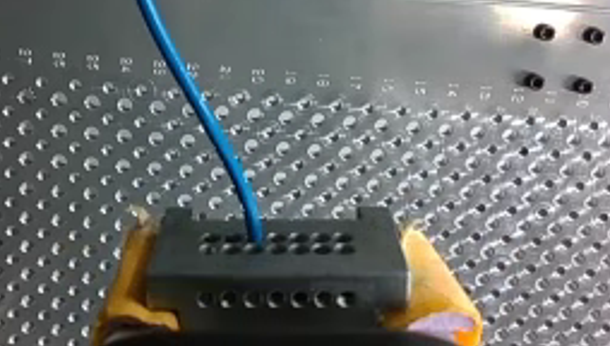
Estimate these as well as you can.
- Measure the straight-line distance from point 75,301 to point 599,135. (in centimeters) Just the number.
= 35.5
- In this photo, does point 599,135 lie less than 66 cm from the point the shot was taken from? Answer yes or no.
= Yes
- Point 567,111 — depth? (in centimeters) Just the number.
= 45.7
